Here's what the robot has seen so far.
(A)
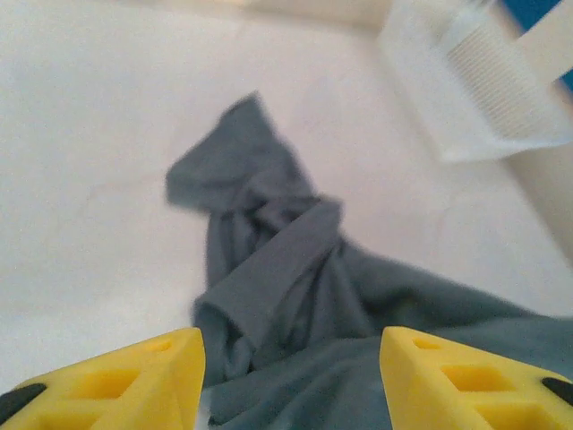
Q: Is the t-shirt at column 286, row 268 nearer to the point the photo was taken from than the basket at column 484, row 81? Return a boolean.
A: true
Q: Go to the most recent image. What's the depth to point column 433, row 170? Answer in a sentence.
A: Looking through the camera, point column 433, row 170 is about 569 mm away.
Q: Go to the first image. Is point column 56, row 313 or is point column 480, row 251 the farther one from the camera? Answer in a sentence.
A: Measured from the camera, the farther of point column 56, row 313 and point column 480, row 251 is point column 480, row 251.
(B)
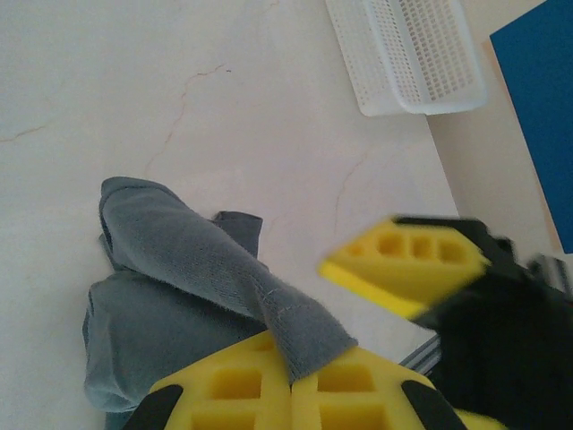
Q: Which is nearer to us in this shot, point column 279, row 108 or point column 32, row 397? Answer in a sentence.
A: Out of point column 279, row 108 and point column 32, row 397, closest to the camera is point column 32, row 397.
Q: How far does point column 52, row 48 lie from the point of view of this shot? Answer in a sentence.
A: From the viewpoint of this photo, point column 52, row 48 is 362 mm away.
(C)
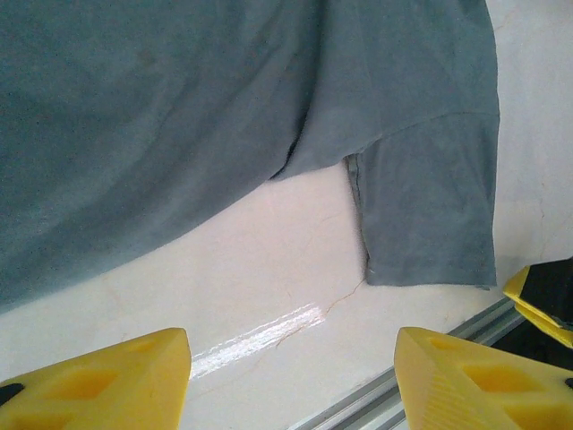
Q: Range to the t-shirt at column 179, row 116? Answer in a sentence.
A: The picture puts the t-shirt at column 179, row 116 at a depth of 227 mm.
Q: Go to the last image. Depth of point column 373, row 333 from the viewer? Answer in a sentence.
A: Point column 373, row 333 has a depth from the camera of 303 mm.
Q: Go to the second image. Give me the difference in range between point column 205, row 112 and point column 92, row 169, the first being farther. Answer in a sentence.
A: The depth gap between point column 92, row 169 and the farther point column 205, row 112 is 81 mm.
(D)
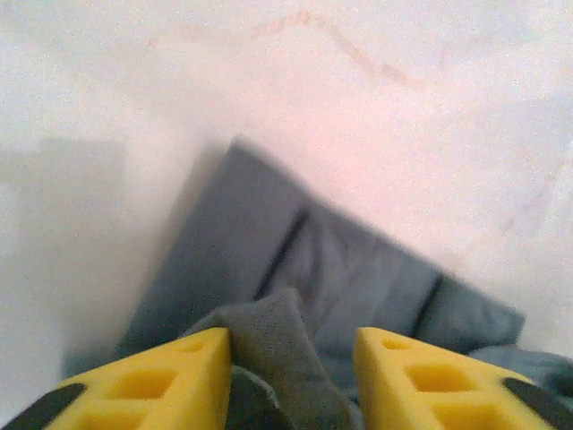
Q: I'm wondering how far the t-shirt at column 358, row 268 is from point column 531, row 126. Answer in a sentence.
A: The 3D distance between point column 531, row 126 and the t-shirt at column 358, row 268 comes to 167 mm.
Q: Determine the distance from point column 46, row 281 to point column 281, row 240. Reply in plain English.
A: Straight-line distance, point column 46, row 281 to point column 281, row 240: 78 mm.
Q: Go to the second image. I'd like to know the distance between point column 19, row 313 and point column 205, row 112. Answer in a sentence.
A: The segment joining point column 19, row 313 and point column 205, row 112 has a length of 286 mm.
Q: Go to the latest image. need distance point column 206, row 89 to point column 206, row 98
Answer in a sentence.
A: Taking depth into account, point column 206, row 89 and point column 206, row 98 are 3 mm apart.
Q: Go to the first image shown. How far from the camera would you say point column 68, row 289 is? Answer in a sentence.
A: The camera's distance to point column 68, row 289 comes out to 288 mm.
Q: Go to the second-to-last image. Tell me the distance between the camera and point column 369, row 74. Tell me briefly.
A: Point column 369, row 74 sits 307 mm from the camera.
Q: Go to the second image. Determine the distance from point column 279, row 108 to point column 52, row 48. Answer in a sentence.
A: Between point column 279, row 108 and point column 52, row 48, the distance is 273 mm.
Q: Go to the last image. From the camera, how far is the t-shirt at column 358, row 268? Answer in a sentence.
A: In camera coordinates, the t-shirt at column 358, row 268 has a depth of 162 mm.
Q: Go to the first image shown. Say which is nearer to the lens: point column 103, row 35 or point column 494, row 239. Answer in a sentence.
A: Looking at point column 103, row 35 and point column 494, row 239, what sits nearer the lens is point column 103, row 35.
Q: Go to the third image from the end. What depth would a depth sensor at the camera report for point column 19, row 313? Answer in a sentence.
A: The z-distance from the camera to point column 19, row 313 is 308 mm.
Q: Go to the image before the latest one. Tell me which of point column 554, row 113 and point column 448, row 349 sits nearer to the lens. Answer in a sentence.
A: Looking at point column 554, row 113 and point column 448, row 349, the camera sits closer to point column 448, row 349.
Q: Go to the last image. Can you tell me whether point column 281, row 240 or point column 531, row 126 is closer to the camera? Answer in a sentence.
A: The nearer to the camera, of point column 281, row 240 and point column 531, row 126, is point column 281, row 240.
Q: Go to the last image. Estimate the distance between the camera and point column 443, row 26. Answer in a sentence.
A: The distance between the lens and point column 443, row 26 is 177 mm.
